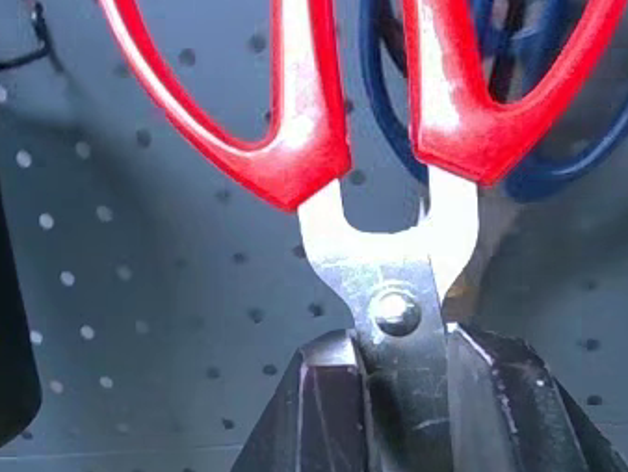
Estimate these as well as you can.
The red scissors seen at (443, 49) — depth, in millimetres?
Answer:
97 mm
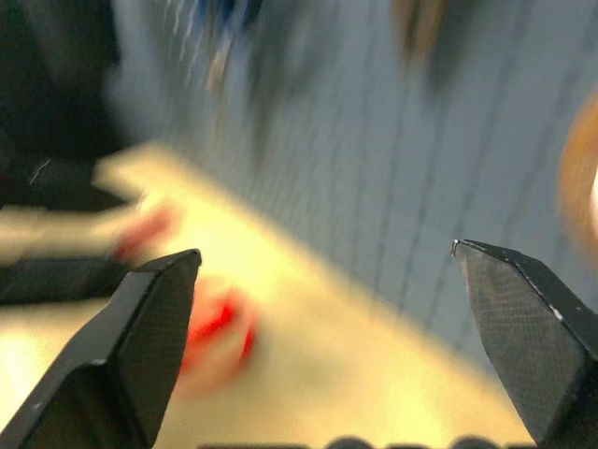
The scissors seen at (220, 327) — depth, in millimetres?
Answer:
313 mm
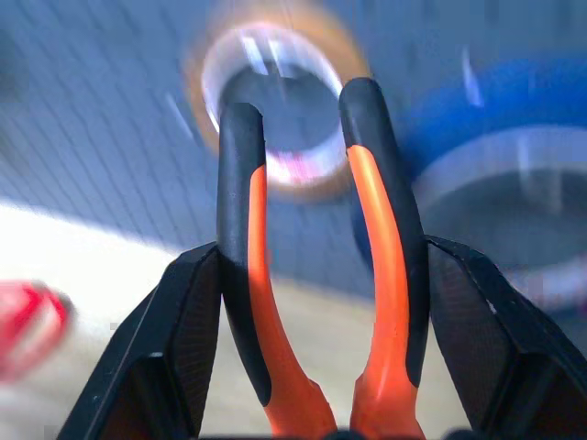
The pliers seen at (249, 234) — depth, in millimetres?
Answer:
91 mm
